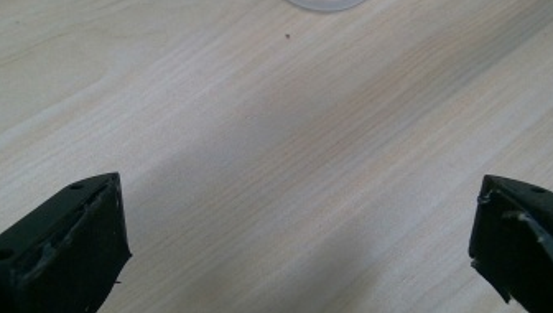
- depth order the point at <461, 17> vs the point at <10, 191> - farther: The point at <461, 17>
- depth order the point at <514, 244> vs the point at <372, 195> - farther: The point at <372, 195>
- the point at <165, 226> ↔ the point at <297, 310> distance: 6 centimetres
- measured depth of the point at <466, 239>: 14 centimetres
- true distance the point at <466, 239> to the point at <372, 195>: 4 centimetres
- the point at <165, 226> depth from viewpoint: 13 centimetres
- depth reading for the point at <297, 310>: 13 centimetres
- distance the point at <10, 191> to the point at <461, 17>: 21 centimetres
